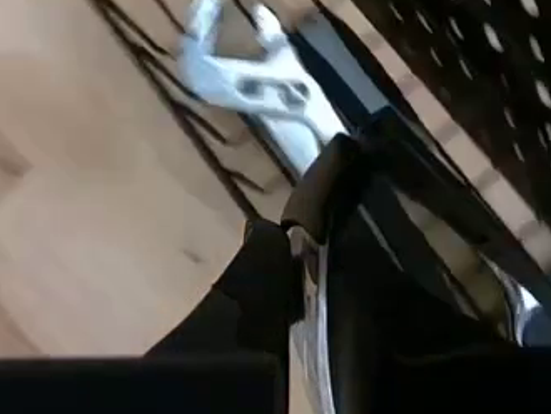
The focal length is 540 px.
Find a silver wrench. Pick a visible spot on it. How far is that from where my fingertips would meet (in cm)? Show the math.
Where the fingertips would meet: pixel (299, 241), depth ≈ 10.9 cm
Silver wrench: pixel (246, 72), depth ≈ 24.2 cm
Forward = object depth - fingertip depth = 24.2 - 10.9 = 13.3 cm
Right of the fingertips ≈ -1.1 cm
Down from the fingertips ≈ -5.3 cm
Total distance = sqrt(forward^2 + right^2 + down^2) = sqrt(13.3^2 + (-1.1)^2 + (-5.3)^2) = 14.4 cm
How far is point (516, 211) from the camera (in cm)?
24.4
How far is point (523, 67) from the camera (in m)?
0.189
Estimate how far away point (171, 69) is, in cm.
28.5
